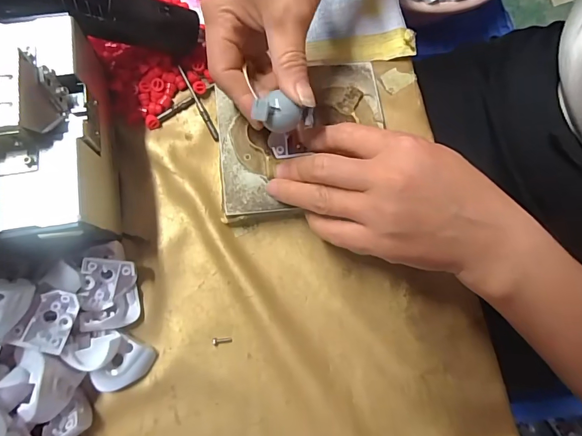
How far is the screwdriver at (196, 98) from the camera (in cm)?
30.2
